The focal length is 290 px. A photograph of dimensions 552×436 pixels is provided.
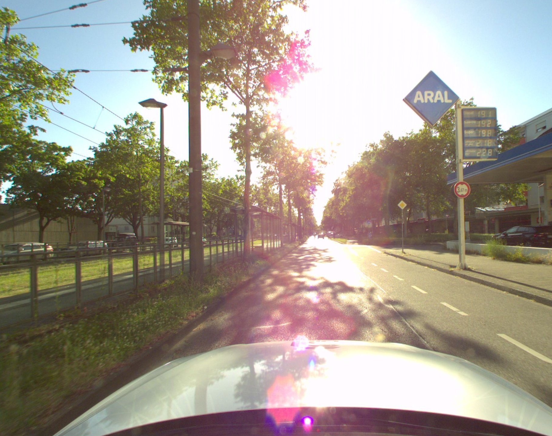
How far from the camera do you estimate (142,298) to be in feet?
20.0

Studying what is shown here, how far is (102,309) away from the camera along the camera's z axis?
5162mm

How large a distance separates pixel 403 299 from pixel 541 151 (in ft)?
36.8

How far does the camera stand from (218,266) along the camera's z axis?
36.9 feet

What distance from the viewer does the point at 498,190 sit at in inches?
1332

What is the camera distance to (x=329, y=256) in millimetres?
18366

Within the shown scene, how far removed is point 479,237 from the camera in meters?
33.4

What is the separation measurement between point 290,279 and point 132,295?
4.82 m

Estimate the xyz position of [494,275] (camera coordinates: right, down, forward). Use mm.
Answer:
(6655, 1709, 8106)

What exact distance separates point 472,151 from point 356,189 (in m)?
39.2

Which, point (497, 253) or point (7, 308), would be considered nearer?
point (7, 308)

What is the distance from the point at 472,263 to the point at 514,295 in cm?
536

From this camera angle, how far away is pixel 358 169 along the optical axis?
50704mm

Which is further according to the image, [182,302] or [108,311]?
[182,302]

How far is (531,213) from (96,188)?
2316 inches

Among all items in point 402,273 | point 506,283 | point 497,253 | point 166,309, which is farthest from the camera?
point 497,253

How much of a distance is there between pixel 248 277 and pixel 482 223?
58605mm

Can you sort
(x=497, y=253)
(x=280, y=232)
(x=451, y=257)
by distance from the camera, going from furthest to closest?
(x=280, y=232)
(x=451, y=257)
(x=497, y=253)

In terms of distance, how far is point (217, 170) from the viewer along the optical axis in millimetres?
41873

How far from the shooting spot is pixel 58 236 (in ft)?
157

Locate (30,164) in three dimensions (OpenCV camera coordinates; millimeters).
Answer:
(-24927, -5376, 33699)

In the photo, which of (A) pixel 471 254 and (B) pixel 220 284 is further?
(A) pixel 471 254

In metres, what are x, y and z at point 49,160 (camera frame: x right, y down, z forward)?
(-22.74, -5.73, 33.15)
